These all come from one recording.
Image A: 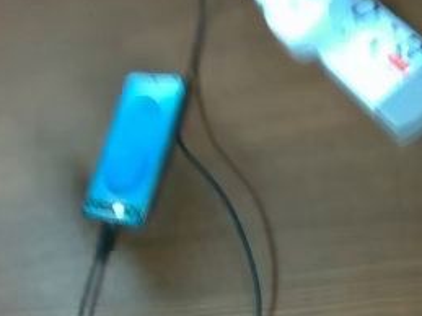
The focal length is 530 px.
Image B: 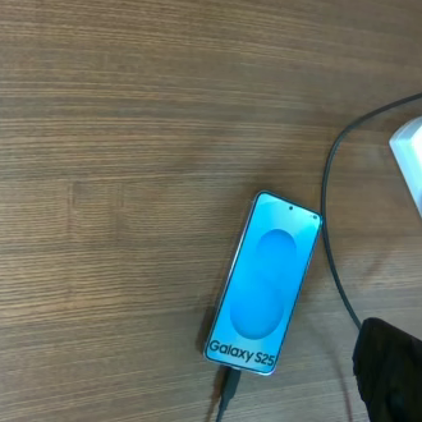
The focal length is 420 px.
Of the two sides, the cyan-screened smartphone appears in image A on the left.
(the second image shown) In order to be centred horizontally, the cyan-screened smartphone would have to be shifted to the left.
